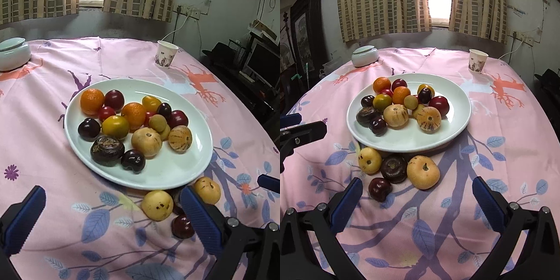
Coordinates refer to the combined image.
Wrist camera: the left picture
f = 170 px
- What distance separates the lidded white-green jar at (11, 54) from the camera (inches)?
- approximately 13.3 inches
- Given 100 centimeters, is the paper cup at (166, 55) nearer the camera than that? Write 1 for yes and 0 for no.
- 1
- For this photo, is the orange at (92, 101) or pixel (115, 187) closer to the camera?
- pixel (115, 187)
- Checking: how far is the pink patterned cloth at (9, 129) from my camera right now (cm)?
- approximately 23.3 centimeters
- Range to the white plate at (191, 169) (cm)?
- approximately 25.3 centimeters
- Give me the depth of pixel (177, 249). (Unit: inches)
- approximately 6.9 inches
